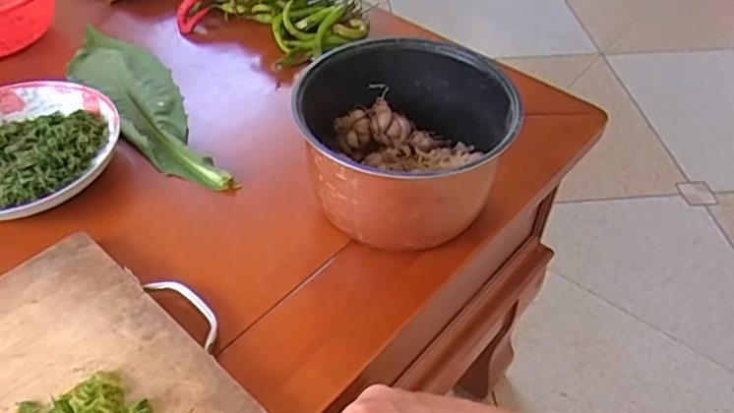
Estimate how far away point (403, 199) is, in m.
0.454
